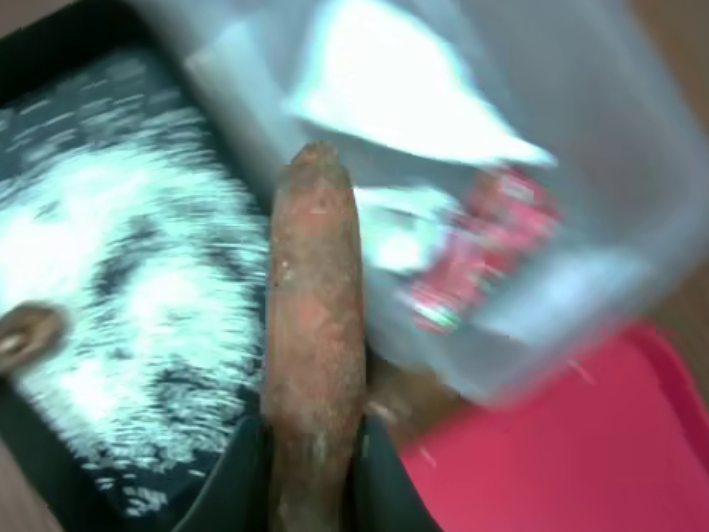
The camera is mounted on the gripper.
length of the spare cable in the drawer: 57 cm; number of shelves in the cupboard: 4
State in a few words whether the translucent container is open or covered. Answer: Open
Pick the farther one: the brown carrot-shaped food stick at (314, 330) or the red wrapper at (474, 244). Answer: The red wrapper
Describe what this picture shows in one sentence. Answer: A long, brownish-orange, carrot-like object is held by a dark gripper above a black tray with a glossy surface, a translucent container with white and red items in it, and a bright pinkish-red object.
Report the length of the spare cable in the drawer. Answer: 57 cm
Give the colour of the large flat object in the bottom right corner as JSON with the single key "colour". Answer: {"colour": "pinkish red"}
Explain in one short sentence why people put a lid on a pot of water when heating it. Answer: A lid traps heat, so the water boils faster.
